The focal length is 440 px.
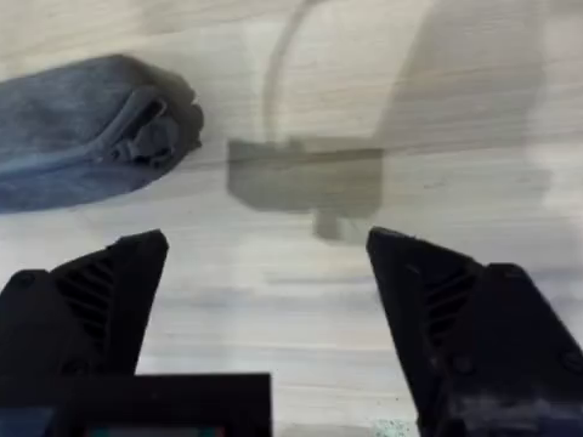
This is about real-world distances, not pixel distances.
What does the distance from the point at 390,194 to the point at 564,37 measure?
4.78 inches

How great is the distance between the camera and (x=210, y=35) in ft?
0.877

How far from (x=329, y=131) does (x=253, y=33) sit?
7.5cm

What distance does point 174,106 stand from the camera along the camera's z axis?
0.289 m

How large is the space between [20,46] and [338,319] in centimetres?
29.4

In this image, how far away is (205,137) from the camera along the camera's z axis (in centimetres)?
29.3

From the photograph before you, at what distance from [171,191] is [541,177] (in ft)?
0.769

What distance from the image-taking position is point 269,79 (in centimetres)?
27.1

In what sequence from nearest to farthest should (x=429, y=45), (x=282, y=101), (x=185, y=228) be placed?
(x=429, y=45)
(x=282, y=101)
(x=185, y=228)

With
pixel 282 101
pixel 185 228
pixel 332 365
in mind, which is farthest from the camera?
pixel 332 365

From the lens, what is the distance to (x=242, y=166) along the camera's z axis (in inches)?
11.67

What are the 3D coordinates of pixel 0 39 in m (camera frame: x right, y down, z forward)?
(-0.200, -0.124, 0.292)

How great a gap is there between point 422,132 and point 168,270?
0.683 ft

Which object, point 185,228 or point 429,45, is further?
point 185,228

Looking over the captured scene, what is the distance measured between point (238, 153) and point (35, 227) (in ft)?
0.615

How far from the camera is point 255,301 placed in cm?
33.6

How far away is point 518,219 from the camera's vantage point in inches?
10.92

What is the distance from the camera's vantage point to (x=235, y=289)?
33.5cm

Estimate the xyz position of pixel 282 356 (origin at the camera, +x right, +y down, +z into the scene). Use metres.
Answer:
(-0.008, 0.108, 0.350)

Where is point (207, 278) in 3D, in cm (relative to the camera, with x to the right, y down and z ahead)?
(-6.5, 4.6, 33.6)

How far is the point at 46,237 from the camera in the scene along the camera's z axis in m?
0.350

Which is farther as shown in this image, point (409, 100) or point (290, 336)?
point (290, 336)

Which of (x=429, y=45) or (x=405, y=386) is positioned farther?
(x=405, y=386)
